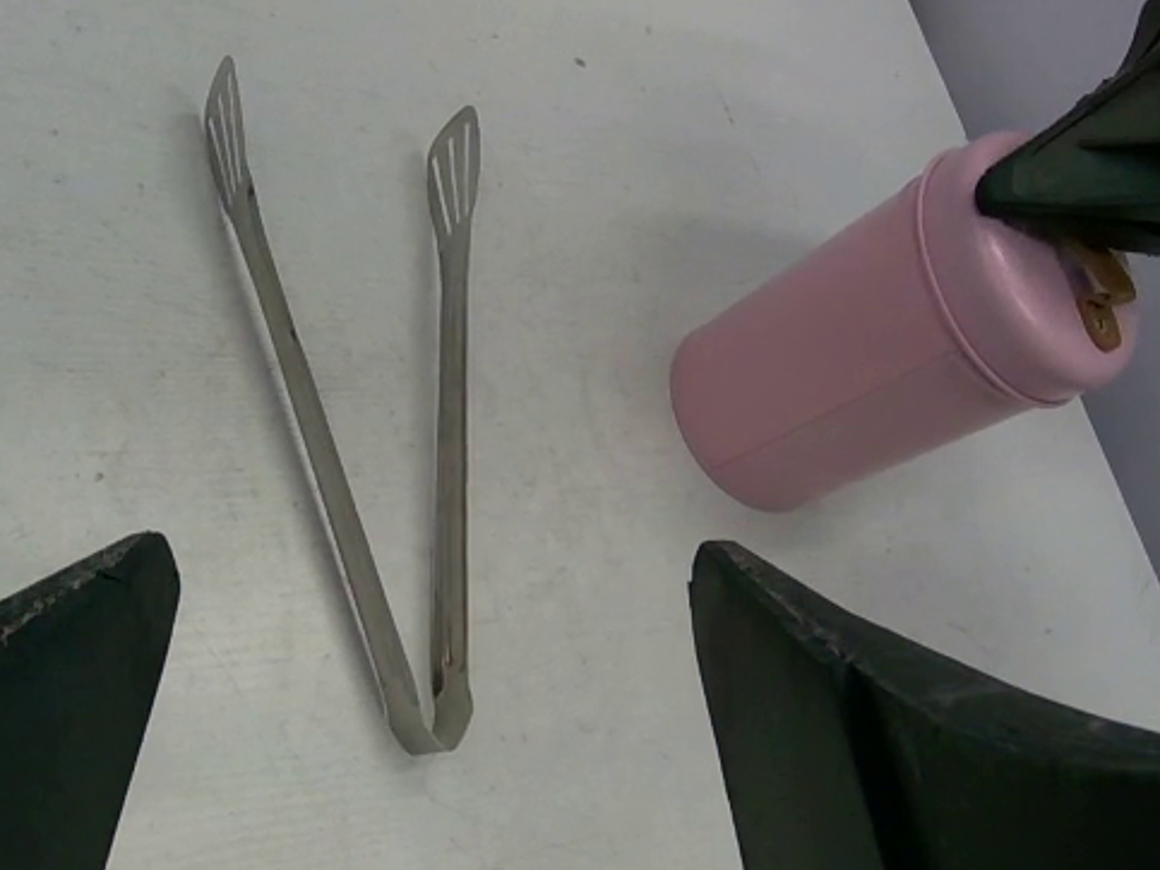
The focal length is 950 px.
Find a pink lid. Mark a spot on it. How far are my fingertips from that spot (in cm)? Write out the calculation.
Where the fingertips would meet: at (428, 560), depth ≈ 14.9 cm
Pink lid: at (1000, 282), depth ≈ 33.9 cm
Forward = object depth - fingertip depth = 33.9 - 14.9 = 19.0 cm
Right of the fingertips ≈ 20.0 cm
Down from the fingertips ≈ -7.9 cm
Distance = √(forward² + right² + down²) = √(19.0² + 20.0² + (-7.9)²) = 28.7 cm
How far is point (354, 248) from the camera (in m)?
0.40
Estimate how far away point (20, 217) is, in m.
0.34
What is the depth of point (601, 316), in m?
0.46
